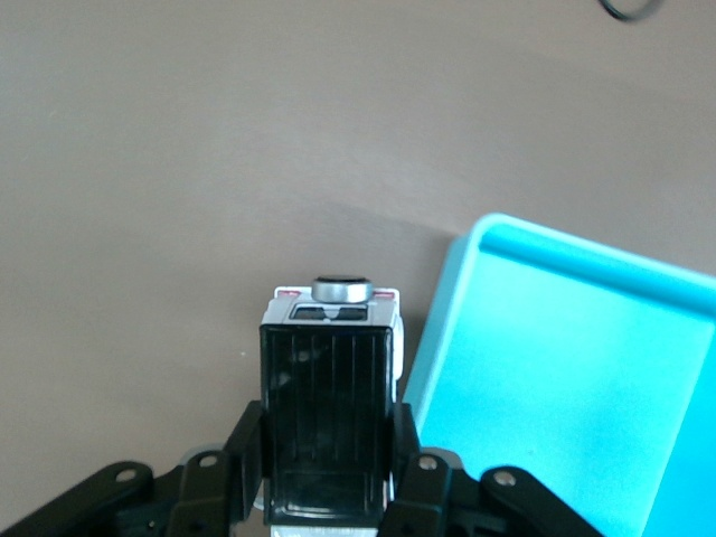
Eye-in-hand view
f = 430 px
what is the distance from camera to the spot at pixel (160, 347) minus the distance to the jeep toy at (329, 386)
Use cm.

20.7 centimeters

what is the distance from camera to the spot at pixel (620, 130) minus the distance to the spot at pixel (638, 280)
Use cm.

5.0 centimeters

what is the distance from camera to the spot at pixel (497, 21) minus the distance to the spot at pixel (203, 469)
Use cm.

21.4 centimeters

For this image, determine the depth of the bin at (558, 358). Use cm.

34.2 centimeters

How far is the spot at pixel (691, 517) from where the picture was taken, in cm?

31.4 centimeters

Checking: how far is the spot at pixel (216, 198) from my camera right now, in cm?

33.6 centimeters

